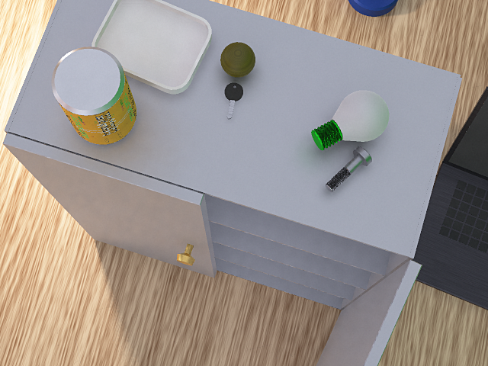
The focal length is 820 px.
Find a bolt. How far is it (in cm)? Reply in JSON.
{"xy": [349, 168], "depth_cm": 90.5}
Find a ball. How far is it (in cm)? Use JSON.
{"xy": [238, 59], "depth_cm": 91.2}
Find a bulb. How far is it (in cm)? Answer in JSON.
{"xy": [354, 120], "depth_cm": 88.4}
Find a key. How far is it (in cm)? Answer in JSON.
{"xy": [232, 96], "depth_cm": 93.8}
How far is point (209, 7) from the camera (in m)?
0.969
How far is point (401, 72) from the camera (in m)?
0.951
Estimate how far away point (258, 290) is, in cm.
150.4
